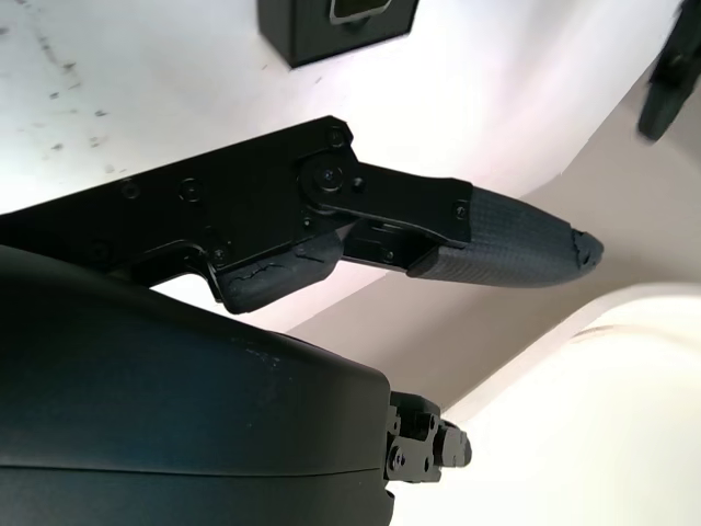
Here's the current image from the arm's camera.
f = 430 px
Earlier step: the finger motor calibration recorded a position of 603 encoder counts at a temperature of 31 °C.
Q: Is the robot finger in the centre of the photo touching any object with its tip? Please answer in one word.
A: No
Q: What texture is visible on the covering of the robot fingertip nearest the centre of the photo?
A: The dark covering has a fine, grid-like raised texture.
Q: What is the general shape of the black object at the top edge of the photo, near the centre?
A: Boxy, with straight edges
Q: distance camera pixel (x=16, y=72)
A: Approximately 19.6 cm
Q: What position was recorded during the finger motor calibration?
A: 603 encoder counts
Q: Estimate the distance from the camera to pixel (x=107, y=95).
A: Approximately 22.9 cm
Q: What is the distance between pixel (x=207, y=57) and pixel (x=16, y=72), measured point to point?
A: Approximately 9.0 cm
Q: Distance of pixel (x=269, y=117) relative to the spot seen at (x=333, y=25)?
A: Approximately 9.8 cm
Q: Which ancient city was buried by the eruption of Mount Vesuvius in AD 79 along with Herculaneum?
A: Pompeii was buried by the eruption along with Herculaneum.
